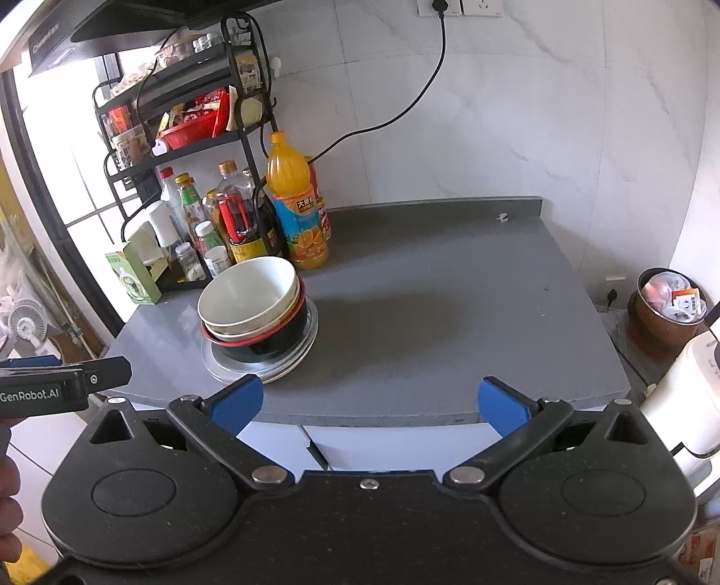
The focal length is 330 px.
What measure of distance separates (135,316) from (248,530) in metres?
0.848

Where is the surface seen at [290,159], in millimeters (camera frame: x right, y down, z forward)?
(-144, -250, 554)

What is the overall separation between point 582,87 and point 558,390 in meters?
0.645

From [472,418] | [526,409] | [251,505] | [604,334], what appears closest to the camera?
[251,505]

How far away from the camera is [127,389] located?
50.6cm

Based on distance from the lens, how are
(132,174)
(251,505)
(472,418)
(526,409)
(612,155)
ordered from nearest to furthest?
(251,505), (526,409), (472,418), (132,174), (612,155)

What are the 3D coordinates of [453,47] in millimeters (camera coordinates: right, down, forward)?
(167, -504, 519)

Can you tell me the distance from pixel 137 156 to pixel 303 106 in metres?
0.411

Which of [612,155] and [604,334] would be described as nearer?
[604,334]

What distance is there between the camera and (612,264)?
0.820 metres

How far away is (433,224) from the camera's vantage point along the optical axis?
0.765m

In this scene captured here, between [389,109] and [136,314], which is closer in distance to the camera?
[389,109]

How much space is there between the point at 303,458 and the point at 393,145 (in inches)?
26.57

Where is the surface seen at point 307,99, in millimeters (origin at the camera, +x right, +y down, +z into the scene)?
(-135, -427, 617)

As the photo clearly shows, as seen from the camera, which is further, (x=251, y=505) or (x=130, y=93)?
(x=130, y=93)

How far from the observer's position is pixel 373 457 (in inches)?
21.07

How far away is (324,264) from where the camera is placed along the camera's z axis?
0.706 meters

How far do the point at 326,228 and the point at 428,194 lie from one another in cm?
25.2

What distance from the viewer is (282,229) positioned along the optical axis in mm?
643

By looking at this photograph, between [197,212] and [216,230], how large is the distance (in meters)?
0.062

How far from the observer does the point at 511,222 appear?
73.2 centimetres

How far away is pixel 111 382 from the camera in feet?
0.499

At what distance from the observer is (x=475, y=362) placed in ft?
1.516
